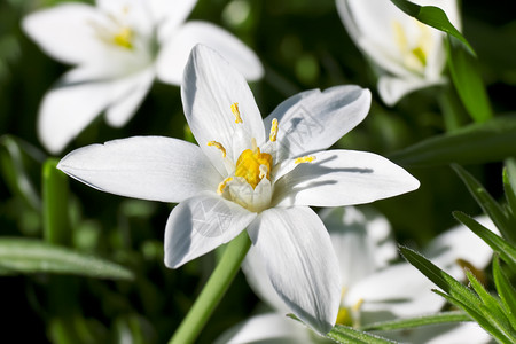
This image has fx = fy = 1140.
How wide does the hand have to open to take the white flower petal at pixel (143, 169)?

Around 0.7 centimetres across.

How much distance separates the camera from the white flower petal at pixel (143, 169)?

Looks like 12.8 centimetres.

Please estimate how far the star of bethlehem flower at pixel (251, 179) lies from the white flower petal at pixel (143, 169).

Straight line: 1.5 centimetres.

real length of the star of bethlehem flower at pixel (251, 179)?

Best guess, 4.0 centimetres.

